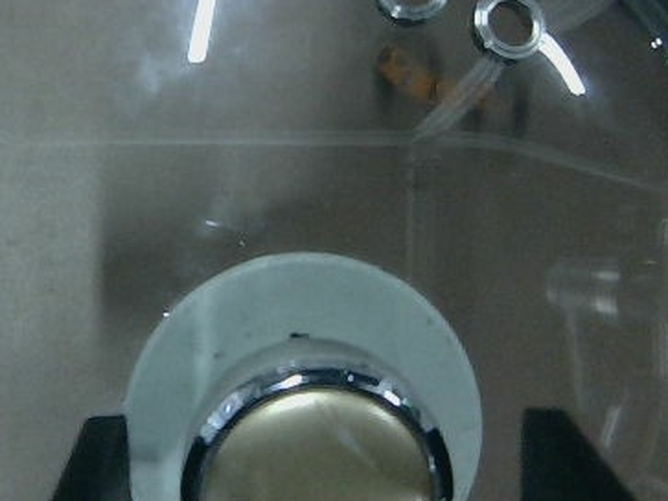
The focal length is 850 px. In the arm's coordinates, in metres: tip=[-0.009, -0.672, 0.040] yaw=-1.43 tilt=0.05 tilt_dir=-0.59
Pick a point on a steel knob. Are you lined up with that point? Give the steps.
Steel knob: pixel (310, 477)
Where the gripper would land: (321, 452)
Error right in the picture ≈ -0.005 m
Error up in the picture ≈ 0.006 m (as if seen from straight overhead; perspective puts the point's pixel below the landing spot)
Picture right, in the arm's axes = (cos(yaw), sin(yaw)) = (cos(-1.43), sin(-1.43)) = (0.140, -0.990)
Picture up, in the arm's axes = (-sin(yaw), cos(yaw)) = (0.990, 0.140)
Move = error right × picture right + error up × picture up = -0.005 × (0.140, -0.990) + 0.006 × (0.990, 0.140) = (0.005, 0.006) m
Target = tip + move = (-0.009, -0.672) + (0.005, 0.006) = (-0.004, -0.666) m
Length of the move = √(0.005² + 0.006²) = 0.008 m
Lined up (within 0.02 m)? 0.008 < 0.02, so yes
